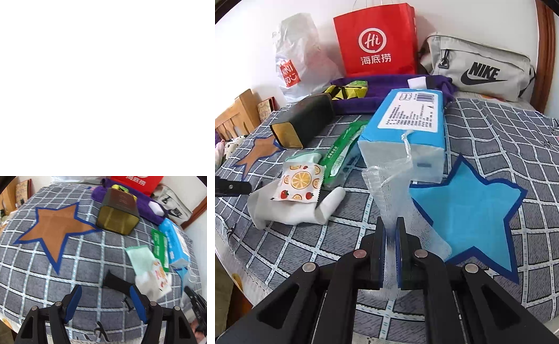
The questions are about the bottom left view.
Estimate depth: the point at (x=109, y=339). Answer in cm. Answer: 10.0 cm
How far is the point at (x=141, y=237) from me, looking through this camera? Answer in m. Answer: 0.213 m
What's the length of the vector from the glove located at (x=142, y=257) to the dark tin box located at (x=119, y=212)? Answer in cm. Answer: 9.9 cm
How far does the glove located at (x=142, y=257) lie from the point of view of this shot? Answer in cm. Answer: 17.0 cm
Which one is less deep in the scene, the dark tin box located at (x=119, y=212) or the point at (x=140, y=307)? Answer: the point at (x=140, y=307)
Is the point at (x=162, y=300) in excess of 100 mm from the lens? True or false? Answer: true
